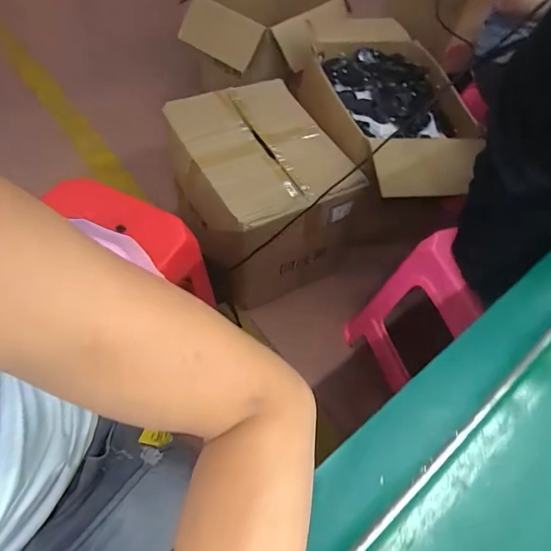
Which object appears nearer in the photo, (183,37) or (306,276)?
(306,276)

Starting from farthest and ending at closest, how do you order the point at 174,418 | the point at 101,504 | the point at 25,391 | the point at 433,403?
the point at 101,504 > the point at 25,391 > the point at 433,403 > the point at 174,418

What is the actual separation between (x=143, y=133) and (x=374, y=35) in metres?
1.176

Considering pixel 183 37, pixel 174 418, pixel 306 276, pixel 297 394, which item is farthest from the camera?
pixel 183 37

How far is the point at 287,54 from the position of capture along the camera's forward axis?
1.612 m

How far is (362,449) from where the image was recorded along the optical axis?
31.2 centimetres

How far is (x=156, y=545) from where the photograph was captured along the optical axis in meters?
0.410

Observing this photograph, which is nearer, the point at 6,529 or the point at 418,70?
the point at 6,529

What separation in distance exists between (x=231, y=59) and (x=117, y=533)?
1.692 meters

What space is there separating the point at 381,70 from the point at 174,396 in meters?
1.397

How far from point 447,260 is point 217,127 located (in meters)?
0.705

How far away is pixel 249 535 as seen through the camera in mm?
229

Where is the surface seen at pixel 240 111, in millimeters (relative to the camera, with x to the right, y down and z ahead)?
(-101, -477, 1164)

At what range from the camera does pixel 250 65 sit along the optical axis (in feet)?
5.381

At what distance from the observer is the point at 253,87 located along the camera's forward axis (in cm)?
123.1

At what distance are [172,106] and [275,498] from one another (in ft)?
3.591

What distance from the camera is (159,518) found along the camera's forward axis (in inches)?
16.61

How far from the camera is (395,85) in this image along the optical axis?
50.09 inches

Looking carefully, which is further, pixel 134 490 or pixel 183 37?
pixel 183 37

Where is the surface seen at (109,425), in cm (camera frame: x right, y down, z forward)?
(-18.4, 16.6, 46.5)

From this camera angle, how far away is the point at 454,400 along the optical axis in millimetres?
341

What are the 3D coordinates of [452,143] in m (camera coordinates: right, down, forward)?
(0.474, -0.356, 1.058)

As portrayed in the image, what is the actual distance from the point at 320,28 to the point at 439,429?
1.529m
